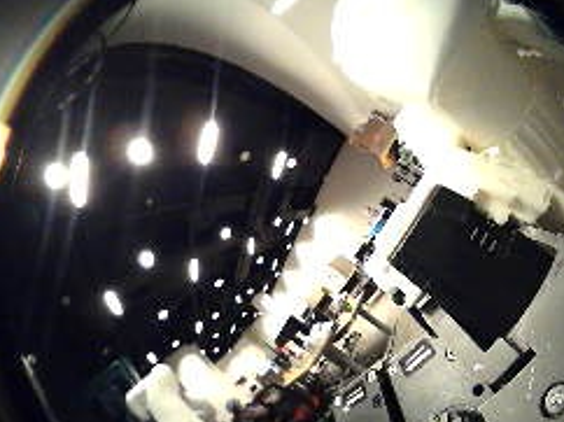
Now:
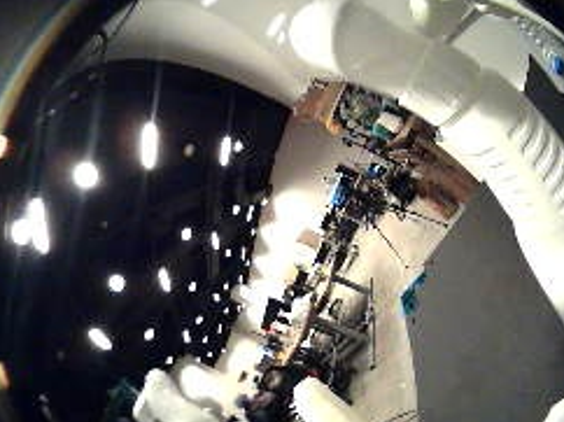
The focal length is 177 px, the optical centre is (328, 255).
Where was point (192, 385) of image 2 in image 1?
[190, 377]
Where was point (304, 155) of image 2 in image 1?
[352, 183]
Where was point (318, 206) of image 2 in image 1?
[356, 235]
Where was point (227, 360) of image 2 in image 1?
[230, 360]
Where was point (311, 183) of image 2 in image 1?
[354, 211]
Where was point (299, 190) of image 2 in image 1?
[341, 216]
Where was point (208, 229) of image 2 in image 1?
[247, 233]
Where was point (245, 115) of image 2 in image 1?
[302, 133]
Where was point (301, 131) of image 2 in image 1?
[354, 160]
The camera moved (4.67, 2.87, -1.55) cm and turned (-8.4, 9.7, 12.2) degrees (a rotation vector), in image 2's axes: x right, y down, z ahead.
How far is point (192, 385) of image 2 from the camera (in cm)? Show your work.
Match in image 1: (190, 377)
Lens distortion: too large to triangulate
Estimated depth ≈ 400.1 cm
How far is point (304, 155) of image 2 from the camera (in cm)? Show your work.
Match in image 1: (352, 183)
Lens distortion: too large to triangulate
Estimated depth ≈ 542.9 cm
